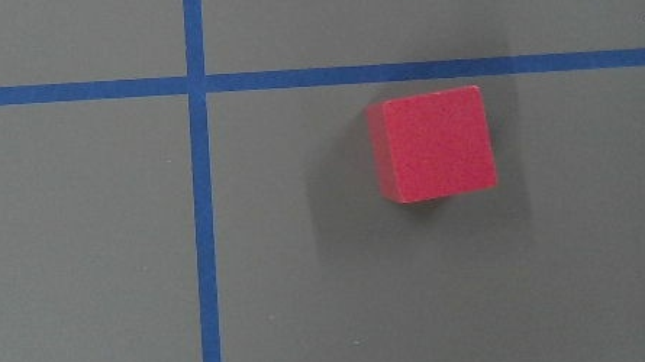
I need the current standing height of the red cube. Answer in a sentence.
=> I'd say 5.0 cm.
